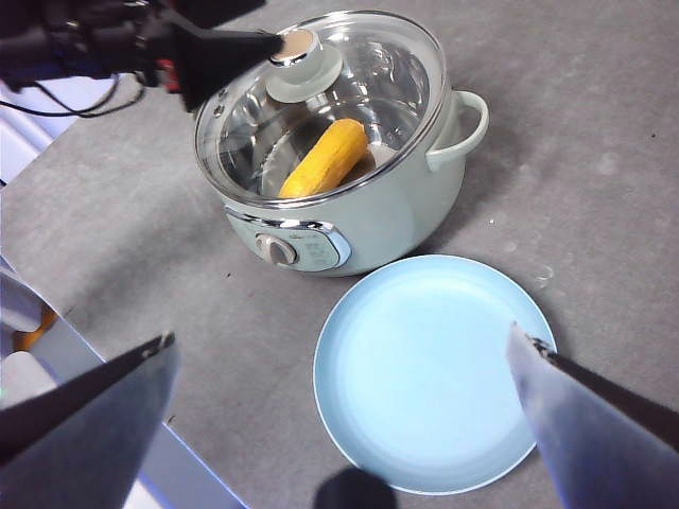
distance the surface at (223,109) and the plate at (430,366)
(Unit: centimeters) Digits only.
31.6
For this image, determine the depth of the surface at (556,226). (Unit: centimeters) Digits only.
45.3
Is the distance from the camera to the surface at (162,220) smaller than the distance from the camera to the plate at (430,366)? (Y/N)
N
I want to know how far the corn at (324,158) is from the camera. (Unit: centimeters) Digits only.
46.3
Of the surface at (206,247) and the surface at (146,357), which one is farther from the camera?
surface at (206,247)
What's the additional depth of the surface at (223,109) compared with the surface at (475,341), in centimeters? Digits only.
6.6
